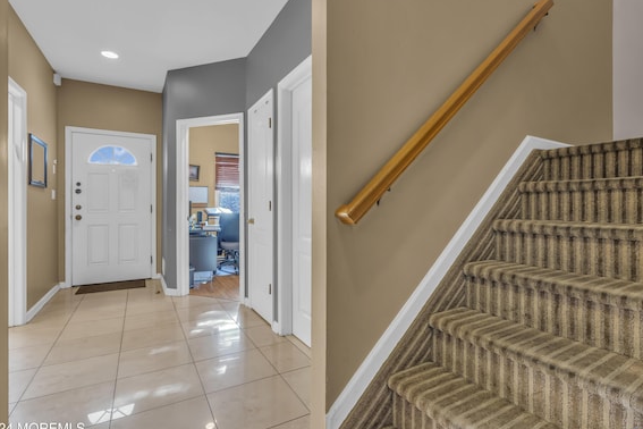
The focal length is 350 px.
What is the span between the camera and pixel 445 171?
1.59 metres

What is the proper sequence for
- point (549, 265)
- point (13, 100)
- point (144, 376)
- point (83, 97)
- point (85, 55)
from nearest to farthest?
point (549, 265)
point (144, 376)
point (13, 100)
point (85, 55)
point (83, 97)

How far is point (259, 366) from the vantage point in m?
2.35

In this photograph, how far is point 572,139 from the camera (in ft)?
6.92

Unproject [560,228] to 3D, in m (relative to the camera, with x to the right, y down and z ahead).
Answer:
(0.97, 0.06, 1.37)

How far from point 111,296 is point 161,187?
1.60 metres

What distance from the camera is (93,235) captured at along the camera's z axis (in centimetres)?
470

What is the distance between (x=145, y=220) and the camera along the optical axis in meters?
5.00

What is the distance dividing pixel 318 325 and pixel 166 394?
1194 millimetres

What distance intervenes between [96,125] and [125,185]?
2.75ft

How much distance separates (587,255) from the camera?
132cm

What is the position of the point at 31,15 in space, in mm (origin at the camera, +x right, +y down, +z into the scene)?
(-2493, -1715, 3058)

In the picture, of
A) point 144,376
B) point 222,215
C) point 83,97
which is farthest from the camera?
point 222,215

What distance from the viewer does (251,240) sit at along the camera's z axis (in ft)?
11.7

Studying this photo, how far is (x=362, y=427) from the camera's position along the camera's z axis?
53.5 inches

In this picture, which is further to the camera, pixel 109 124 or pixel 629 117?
pixel 109 124

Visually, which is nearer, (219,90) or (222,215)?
(219,90)

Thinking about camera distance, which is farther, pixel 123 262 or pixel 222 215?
pixel 222 215

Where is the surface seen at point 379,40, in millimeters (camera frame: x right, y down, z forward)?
(241, -723, 1420)

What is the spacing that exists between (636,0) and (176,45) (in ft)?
12.5

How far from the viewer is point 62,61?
13.1ft

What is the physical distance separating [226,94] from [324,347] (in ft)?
10.9

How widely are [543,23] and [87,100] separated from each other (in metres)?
5.07
